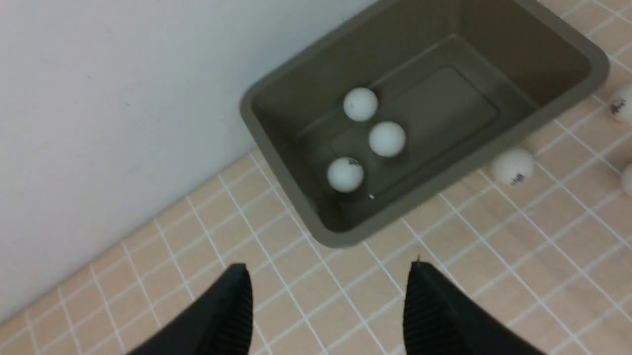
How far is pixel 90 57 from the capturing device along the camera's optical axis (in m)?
0.37

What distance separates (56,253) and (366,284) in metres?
0.36

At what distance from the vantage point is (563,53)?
421 millimetres

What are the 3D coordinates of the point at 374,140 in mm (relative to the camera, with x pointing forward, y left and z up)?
(490, -62, 47)

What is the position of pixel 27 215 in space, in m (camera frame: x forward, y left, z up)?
(0.460, 0.298, -0.033)

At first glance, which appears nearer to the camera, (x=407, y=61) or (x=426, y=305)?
(x=426, y=305)

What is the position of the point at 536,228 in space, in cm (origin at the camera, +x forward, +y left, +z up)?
(43.8, -21.4, -4.4)

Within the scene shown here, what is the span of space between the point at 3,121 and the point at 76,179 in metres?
0.10

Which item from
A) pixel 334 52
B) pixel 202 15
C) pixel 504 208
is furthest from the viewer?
pixel 334 52

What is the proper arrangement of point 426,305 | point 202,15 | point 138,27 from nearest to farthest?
point 426,305 < point 138,27 < point 202,15

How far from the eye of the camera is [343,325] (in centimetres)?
44.9

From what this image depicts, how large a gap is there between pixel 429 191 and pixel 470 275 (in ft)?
0.36

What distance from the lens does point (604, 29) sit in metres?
0.50

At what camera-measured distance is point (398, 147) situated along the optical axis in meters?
0.48

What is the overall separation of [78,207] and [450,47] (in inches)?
18.49

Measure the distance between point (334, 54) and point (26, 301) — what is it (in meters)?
0.49

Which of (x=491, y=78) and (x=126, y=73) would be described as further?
(x=491, y=78)

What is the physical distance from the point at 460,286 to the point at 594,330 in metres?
0.12

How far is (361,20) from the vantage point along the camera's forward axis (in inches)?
19.11

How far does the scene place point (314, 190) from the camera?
0.47m

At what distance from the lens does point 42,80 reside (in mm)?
361

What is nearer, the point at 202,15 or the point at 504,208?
the point at 202,15

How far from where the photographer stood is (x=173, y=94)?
445mm
